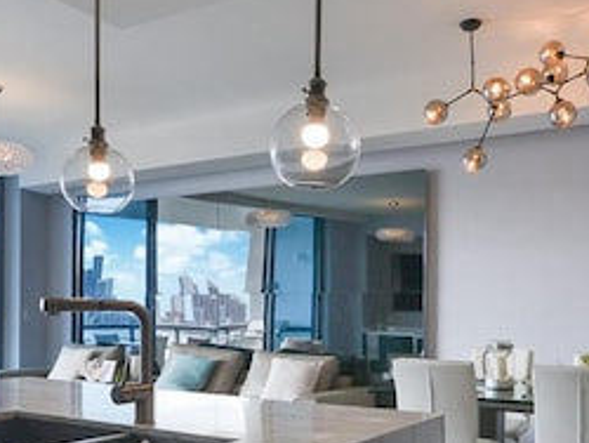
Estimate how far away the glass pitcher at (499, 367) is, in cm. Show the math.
Edges: (497, 340), (497, 389)
True size: about 31.4 cm
Apparent size = 389 - 340 = 49 px
Focal length: about 670 px
Distance from the camera = focal length * true size / apparent size = 670 * 31.4 / 49 = 429.3 cm
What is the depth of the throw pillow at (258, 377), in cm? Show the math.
Edges: (265, 351), (249, 397)
True size: about 40.7 cm
Apparent size = sqrt((265 - 249)^2 + (397 - 351)^2) = 49 px
Distance from the camera = focal length * true size / apparent size = 670 * 40.7 / 49 = 556.5 cm
